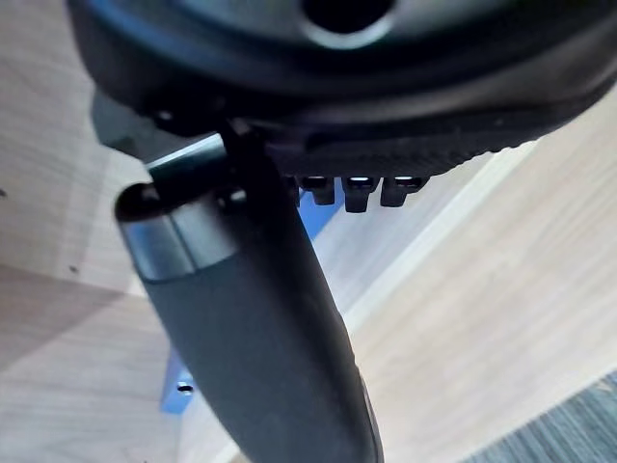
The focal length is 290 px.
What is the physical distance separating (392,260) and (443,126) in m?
0.133

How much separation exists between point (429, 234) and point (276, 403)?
0.128 m

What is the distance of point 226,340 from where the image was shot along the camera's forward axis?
5.8 cm

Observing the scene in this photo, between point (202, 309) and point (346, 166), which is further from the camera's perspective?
point (346, 166)

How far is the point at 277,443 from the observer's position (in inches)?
2.71

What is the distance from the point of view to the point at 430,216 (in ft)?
0.545

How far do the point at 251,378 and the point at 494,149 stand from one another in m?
0.073

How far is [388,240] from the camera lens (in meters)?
0.192

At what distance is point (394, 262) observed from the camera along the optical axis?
6.99 inches

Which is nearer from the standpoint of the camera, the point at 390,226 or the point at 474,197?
the point at 474,197

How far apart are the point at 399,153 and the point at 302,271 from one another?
0.035m

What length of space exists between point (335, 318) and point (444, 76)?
0.175 ft

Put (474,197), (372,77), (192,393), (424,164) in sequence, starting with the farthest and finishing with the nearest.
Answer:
(192,393), (474,197), (424,164), (372,77)

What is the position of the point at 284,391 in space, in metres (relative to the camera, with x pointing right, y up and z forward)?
(-0.007, -0.034, 0.063)

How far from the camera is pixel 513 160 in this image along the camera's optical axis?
0.480 ft

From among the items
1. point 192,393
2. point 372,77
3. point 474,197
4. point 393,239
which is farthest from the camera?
point 192,393

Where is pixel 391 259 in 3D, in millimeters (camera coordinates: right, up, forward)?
(48, -16, 182)

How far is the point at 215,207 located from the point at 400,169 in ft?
0.164

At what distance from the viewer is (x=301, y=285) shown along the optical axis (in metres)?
0.062

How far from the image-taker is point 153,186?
0.056 metres

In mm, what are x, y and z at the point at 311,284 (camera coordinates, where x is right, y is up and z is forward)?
(-1, -11, 64)

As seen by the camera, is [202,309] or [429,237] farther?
[429,237]

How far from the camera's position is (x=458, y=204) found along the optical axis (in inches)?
6.08
